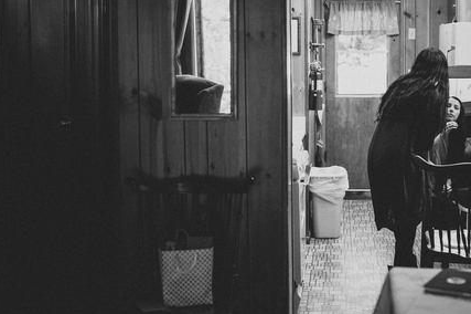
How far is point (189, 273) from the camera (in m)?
2.465
